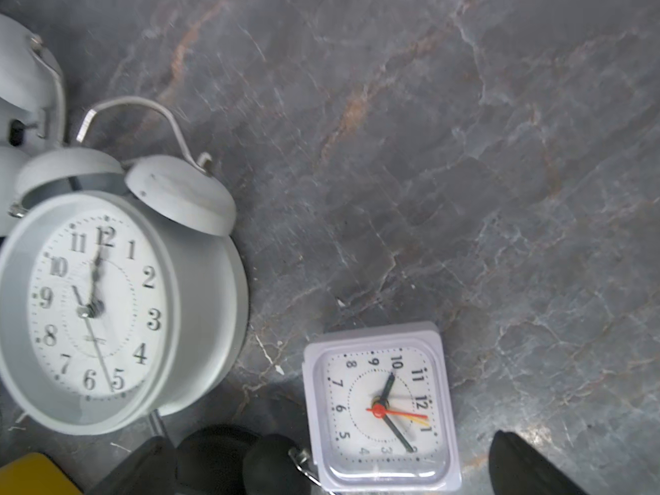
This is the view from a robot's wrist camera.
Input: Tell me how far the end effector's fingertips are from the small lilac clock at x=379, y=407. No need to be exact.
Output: About 50 millimetres.
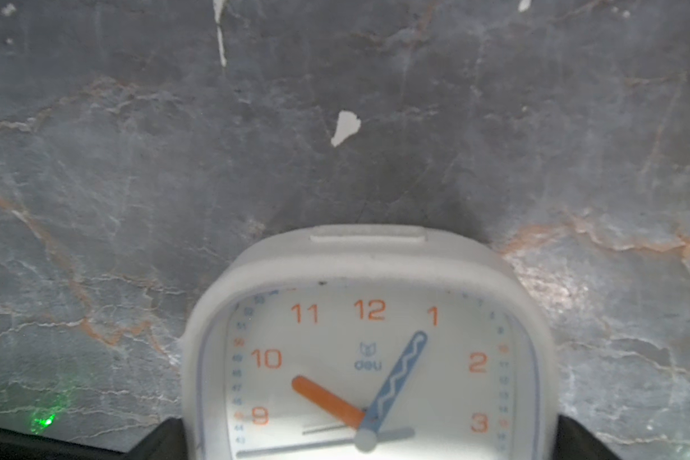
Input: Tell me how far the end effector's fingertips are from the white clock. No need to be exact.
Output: About 11 millimetres.
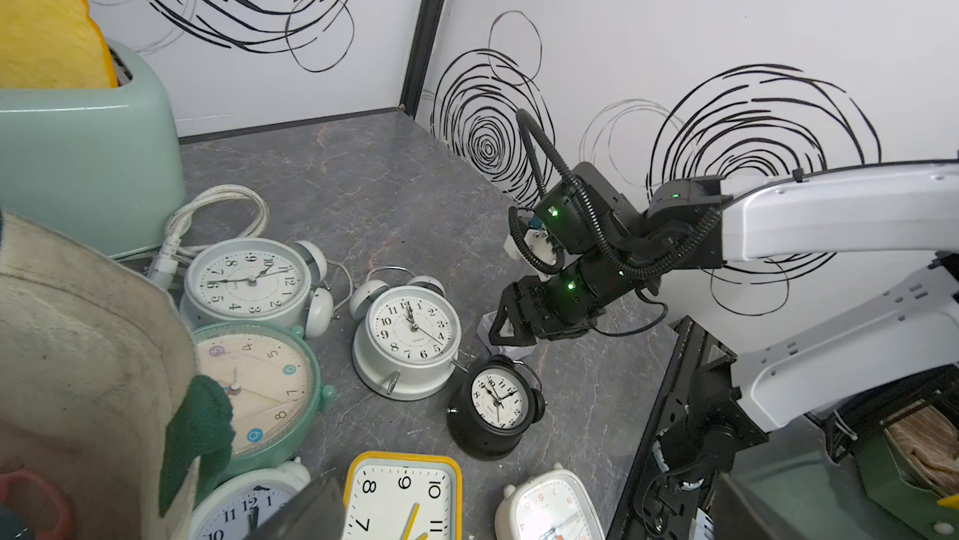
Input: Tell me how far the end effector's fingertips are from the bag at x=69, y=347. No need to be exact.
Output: About 281 millimetres.
